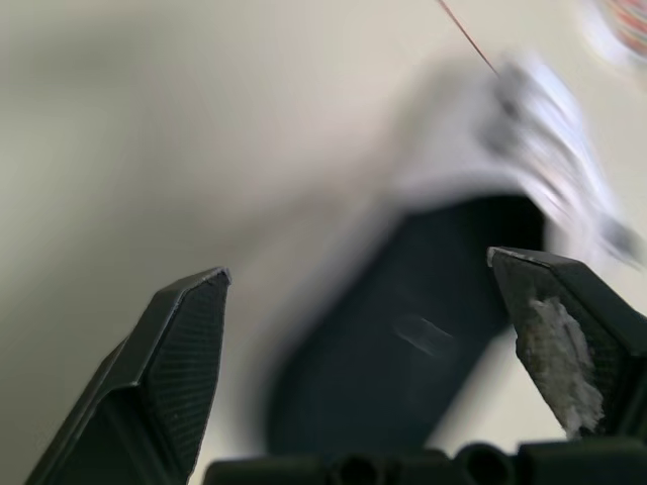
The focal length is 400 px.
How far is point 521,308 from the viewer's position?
88 mm

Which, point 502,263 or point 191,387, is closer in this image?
point 191,387

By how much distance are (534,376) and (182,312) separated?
7.4 cm

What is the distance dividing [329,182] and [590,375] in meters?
0.121

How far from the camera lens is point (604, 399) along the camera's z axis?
64mm

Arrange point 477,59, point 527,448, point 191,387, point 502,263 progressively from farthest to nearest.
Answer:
point 477,59 > point 502,263 > point 191,387 > point 527,448

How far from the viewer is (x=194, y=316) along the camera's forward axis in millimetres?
79

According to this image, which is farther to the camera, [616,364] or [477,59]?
[477,59]

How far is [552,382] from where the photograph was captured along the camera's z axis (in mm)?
78

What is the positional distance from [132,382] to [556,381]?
0.076m

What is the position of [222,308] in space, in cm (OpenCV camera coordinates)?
(-2.6, 1.6, 10.0)

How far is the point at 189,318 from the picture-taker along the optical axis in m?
0.077

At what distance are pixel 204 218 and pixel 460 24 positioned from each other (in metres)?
0.205

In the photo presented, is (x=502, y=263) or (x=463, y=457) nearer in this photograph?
(x=463, y=457)

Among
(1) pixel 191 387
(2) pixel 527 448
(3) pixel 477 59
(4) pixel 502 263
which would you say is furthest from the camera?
(3) pixel 477 59

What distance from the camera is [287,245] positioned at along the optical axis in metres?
0.151

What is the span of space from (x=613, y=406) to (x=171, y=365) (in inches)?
2.86

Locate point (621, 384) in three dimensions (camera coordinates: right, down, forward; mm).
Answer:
(45, 21, 60)

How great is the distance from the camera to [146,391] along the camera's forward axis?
0.198 ft

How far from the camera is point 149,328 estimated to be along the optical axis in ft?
0.224

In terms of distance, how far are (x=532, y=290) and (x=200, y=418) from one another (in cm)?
7.4

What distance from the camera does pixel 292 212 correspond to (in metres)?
0.157

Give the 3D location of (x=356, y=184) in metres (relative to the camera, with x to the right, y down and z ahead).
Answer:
(0.013, -0.027, 0.176)
